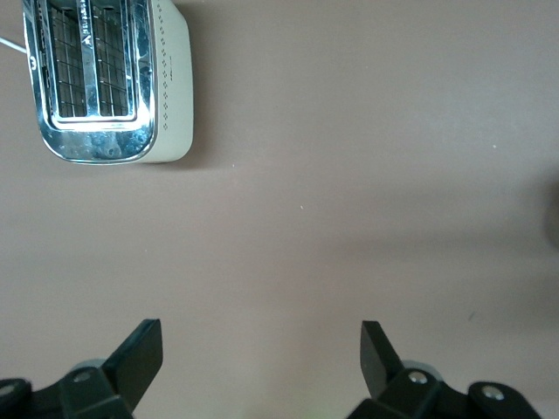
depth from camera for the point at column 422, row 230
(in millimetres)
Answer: 597 millimetres.
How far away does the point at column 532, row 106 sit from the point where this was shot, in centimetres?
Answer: 55.8 centimetres.
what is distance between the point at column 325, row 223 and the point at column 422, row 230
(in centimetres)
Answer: 17.2 centimetres.
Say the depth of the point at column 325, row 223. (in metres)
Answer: 0.601 metres.
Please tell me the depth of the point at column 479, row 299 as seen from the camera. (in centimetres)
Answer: 61.3 centimetres.
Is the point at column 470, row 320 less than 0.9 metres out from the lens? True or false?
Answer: True.
